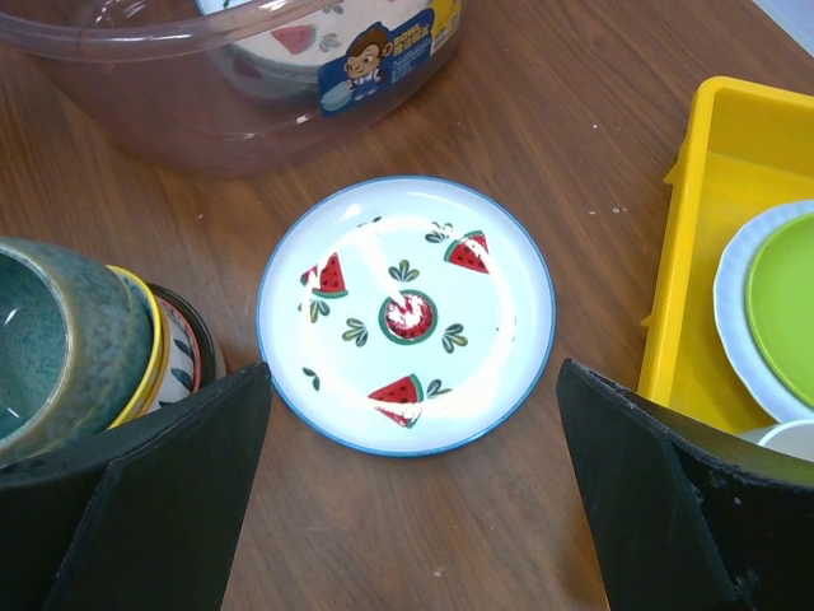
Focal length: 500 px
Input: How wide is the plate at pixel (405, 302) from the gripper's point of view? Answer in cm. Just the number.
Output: 20.5
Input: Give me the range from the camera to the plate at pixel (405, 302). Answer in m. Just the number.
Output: 0.361
